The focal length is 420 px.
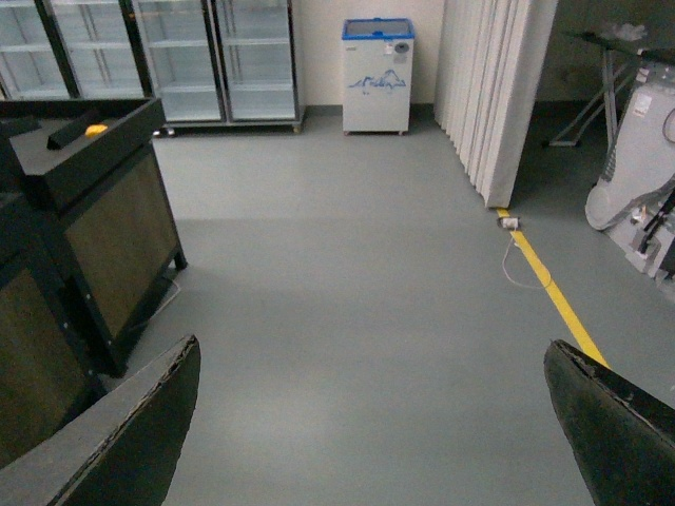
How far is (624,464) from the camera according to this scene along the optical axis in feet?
0.25

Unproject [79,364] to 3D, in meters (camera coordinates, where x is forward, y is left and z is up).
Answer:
(1.090, 0.677, -0.279)

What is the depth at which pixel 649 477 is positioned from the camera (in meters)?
0.07

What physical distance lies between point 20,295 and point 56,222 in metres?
0.19

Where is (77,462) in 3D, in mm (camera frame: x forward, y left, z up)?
(62, 39, -30)

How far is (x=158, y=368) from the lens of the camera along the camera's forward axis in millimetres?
84

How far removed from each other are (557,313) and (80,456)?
163.8cm

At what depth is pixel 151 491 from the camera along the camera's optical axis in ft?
0.26

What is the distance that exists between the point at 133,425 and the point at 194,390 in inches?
0.96

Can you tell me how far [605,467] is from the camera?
81mm

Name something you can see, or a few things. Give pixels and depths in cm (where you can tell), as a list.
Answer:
- small freezer (377, 74)
- white folding partition (496, 95): 191.1 cm

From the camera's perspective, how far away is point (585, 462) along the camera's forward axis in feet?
0.28

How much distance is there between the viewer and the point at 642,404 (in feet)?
0.25

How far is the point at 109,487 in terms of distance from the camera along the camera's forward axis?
67mm
